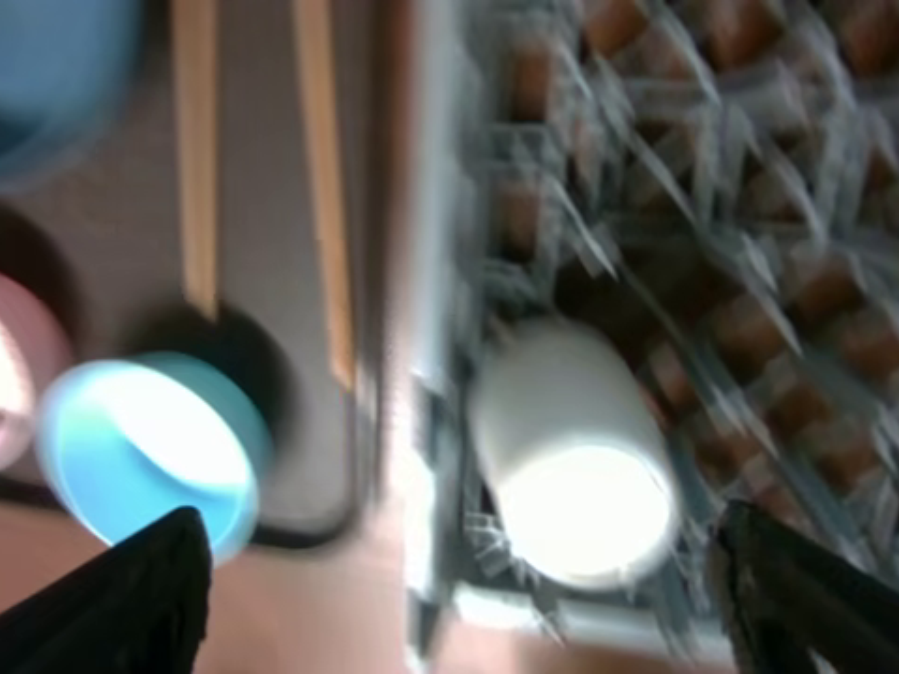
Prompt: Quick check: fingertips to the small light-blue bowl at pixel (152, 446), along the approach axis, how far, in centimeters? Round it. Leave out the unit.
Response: 23

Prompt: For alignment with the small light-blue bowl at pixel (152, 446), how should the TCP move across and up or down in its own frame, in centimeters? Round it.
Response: 18 to the left, then 14 down

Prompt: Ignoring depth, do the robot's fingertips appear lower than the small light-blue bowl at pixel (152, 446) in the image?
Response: yes

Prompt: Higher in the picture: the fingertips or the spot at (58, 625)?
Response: the fingertips

